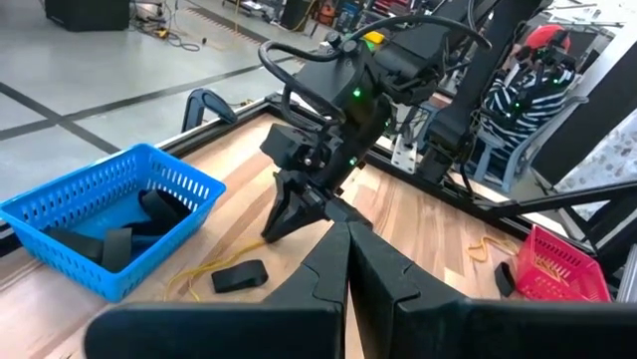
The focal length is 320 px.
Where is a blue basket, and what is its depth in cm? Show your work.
Location: (85, 203)
Endpoints: (48, 264), (167, 154)
Size in pixels = √((167 - 48)² + (264 - 154)²) = 162 px
True size ≈ 14.7 cm
Distance from the camera = focal length · true size / size in pixels = 320 · 14.7 / 162 = 29.0 cm
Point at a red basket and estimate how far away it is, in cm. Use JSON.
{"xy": [549, 279], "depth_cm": 45.0}
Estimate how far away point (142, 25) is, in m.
3.43
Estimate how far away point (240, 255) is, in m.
0.36
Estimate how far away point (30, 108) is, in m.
1.77
